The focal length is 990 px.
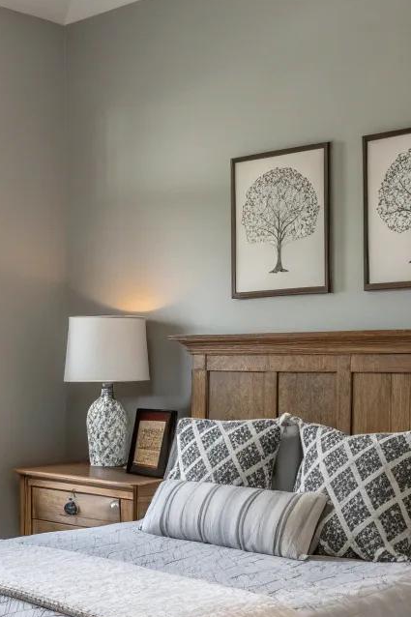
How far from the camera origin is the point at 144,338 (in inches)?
179

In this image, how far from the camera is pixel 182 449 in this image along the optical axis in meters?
3.78

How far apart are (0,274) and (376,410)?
6.63ft

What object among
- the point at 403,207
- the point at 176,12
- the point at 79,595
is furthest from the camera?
the point at 176,12

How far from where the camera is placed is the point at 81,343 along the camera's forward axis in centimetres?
446

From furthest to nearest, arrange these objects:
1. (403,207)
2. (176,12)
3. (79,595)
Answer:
(176,12) → (403,207) → (79,595)

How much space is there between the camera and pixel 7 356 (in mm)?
4807

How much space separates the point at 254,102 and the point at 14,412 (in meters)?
1.85

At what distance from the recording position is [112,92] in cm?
497

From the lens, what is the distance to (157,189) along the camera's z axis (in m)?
4.74

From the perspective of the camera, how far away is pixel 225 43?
4.50m

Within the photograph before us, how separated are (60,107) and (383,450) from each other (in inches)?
110

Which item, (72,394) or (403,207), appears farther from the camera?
(72,394)

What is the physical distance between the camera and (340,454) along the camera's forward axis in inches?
130

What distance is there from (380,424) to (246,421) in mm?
498

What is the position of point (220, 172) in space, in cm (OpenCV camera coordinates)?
(6, -60, 450)

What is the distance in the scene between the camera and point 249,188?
14.3 ft

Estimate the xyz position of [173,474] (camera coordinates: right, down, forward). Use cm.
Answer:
(-12, 63, 377)

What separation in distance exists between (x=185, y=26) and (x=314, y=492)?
2.40 metres

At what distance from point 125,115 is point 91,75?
341 millimetres

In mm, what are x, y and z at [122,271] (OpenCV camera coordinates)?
(-410, -179, 4868)

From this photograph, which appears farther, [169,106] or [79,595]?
[169,106]
